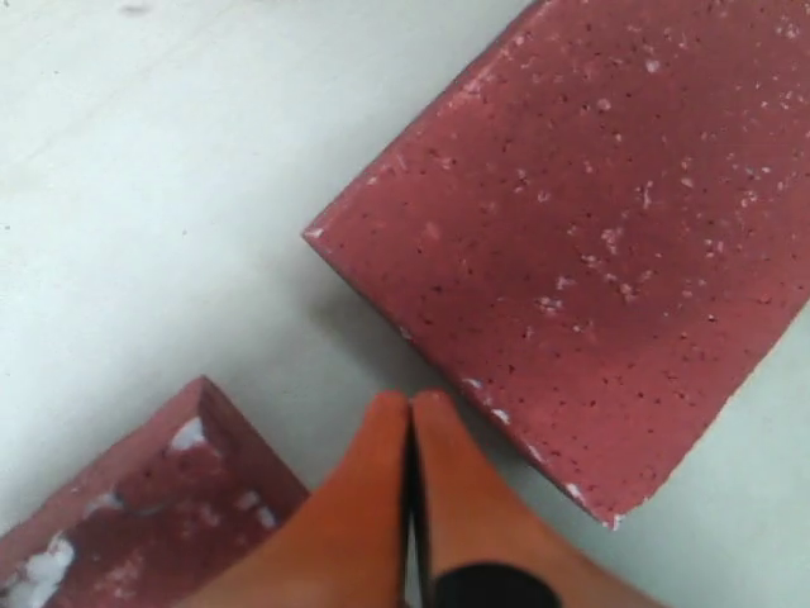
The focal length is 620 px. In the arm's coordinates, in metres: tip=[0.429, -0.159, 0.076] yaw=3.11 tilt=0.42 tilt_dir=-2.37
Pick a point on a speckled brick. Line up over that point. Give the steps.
Speckled brick: pixel (580, 233)
Where the gripper would land: (329, 358)
Offset right in the image ≈ 0.055 m
Offset up in the image ≈ 0.041 m
Image right, in the arm's axes = (cos(yaw), sin(yaw)) = (cos(3.11), sin(3.11)) = (-1.000, 0.032)
Image up, in the arm's axes = (-sin(yaw), cos(yaw)) = (-0.032, -1.000)
Move = offset right · image right + offset up · image up = 0.055 · (-1.000, 0.032) + 0.041 · (-0.032, -1.000) = (-0.056, -0.039) m
Target = tip + move = (0.429, -0.159) + (-0.056, -0.039) = (0.373, -0.198) m
Distance to move = √((-0.056)² + (-0.039)²) = 0.068 m
Lined up already (within 0.02 m)? 0.068 ≥ 0.02, so no
